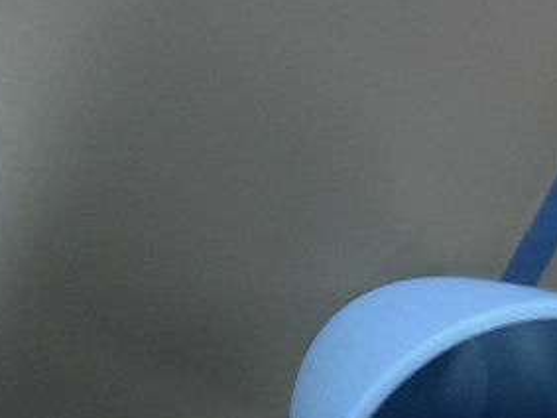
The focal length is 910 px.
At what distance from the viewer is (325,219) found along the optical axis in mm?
244

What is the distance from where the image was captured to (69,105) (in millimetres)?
239

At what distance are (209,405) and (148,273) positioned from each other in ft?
0.129

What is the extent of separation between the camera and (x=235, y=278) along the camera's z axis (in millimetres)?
244

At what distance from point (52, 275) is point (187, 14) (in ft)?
0.252

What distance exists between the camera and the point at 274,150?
243 millimetres

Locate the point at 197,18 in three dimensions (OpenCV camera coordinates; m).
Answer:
(-0.021, -0.050, 0.240)

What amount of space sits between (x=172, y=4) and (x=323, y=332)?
0.094 metres

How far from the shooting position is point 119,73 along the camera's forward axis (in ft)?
0.784

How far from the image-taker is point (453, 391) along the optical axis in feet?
0.810

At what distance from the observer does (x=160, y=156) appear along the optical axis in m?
0.241

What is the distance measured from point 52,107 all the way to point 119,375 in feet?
0.238

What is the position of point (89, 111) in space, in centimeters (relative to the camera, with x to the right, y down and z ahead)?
(-4.9, -2.5, 23.9)

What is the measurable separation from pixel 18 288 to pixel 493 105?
0.135 meters

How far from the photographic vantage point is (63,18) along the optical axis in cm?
23.7

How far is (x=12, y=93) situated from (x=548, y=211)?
14.6 centimetres

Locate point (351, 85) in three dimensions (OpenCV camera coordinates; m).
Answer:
(0.019, -0.033, 0.243)

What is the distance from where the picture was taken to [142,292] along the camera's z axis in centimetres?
24.2
